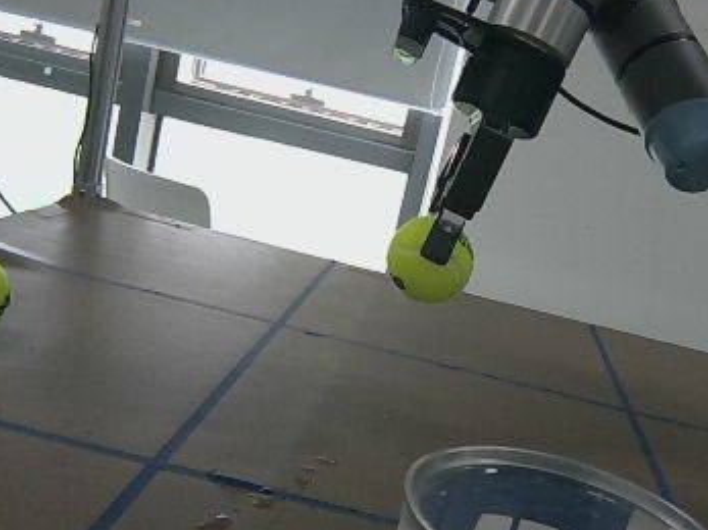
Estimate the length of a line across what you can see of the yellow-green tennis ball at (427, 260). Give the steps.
Physical size ≈ 6.6 cm
Edges: (392, 238), (467, 285)
Size in pixels = √((467 − 392)² + (285 − 238)²) = 89 px
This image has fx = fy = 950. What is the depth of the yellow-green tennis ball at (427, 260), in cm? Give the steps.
Depth = focal length × physical size / size in pixels = 950 × 6.6 / 89 = 70.4 cm
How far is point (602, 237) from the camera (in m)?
2.561
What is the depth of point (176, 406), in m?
0.760
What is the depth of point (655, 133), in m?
0.727
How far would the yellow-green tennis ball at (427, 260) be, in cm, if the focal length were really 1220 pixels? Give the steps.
Depth = focal length × physical size / size in pixels = 1220 × 6.6 / 89 = 90.5 cm
